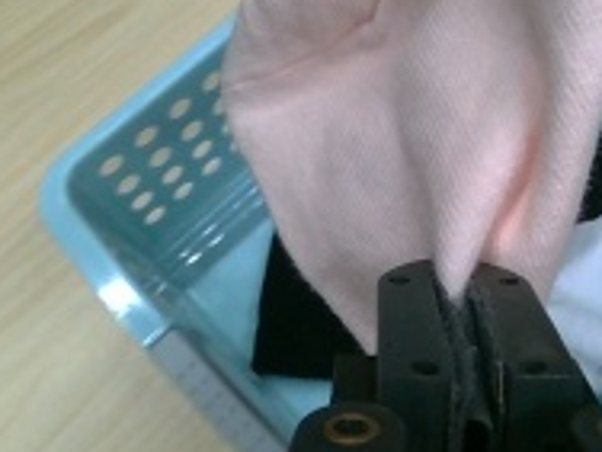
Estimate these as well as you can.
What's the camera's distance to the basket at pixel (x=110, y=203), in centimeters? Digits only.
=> 25.9
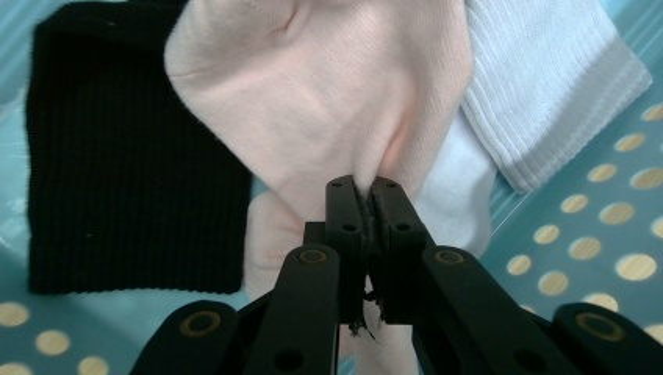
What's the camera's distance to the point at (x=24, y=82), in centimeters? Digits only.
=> 11.6
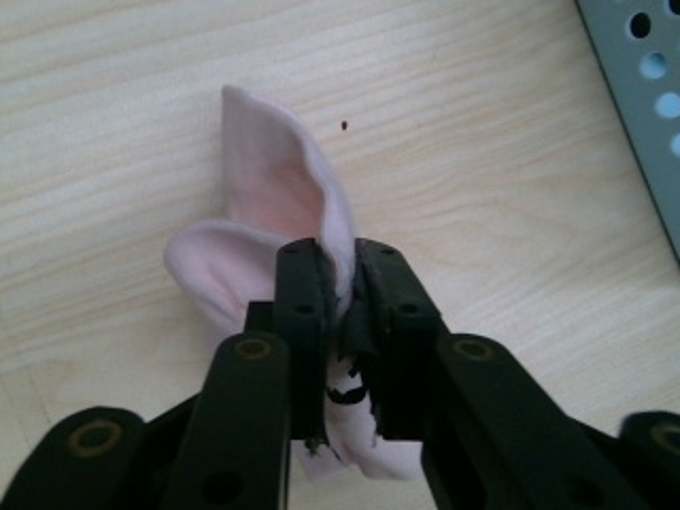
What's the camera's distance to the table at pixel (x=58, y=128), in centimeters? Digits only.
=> 15.2
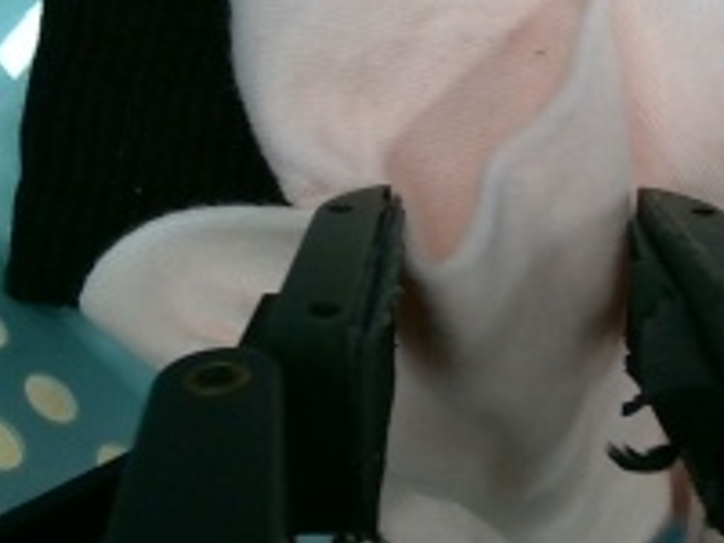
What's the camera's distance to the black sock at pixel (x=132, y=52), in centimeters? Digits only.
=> 13.0
